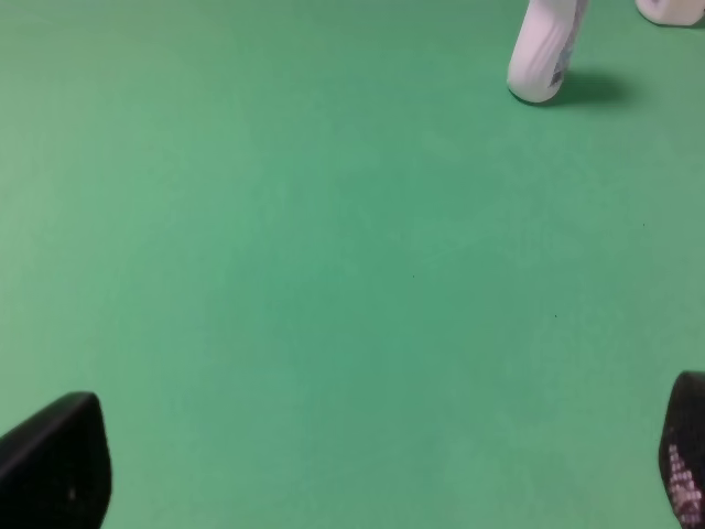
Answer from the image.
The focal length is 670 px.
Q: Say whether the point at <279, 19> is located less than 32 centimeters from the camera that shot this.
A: No.
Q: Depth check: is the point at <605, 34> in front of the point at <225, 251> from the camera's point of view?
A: No.
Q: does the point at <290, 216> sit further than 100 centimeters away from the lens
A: No.
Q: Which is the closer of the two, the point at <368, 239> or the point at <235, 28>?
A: The point at <368, 239>.
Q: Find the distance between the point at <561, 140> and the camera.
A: 47.8 centimeters.
